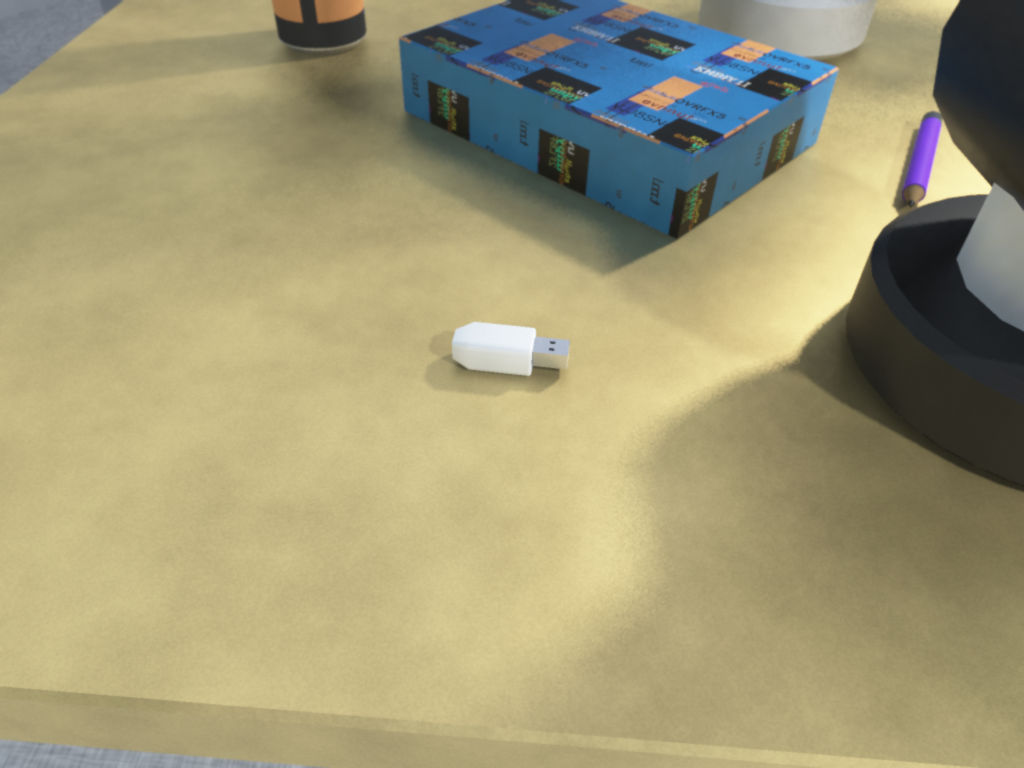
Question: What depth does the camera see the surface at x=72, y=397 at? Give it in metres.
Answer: 0.256

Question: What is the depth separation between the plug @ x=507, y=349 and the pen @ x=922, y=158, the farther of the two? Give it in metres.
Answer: 0.106

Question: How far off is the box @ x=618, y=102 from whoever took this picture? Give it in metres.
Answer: 0.336

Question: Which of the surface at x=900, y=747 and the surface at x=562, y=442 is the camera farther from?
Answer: surface at x=562, y=442

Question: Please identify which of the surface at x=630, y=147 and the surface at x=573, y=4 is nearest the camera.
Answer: surface at x=630, y=147

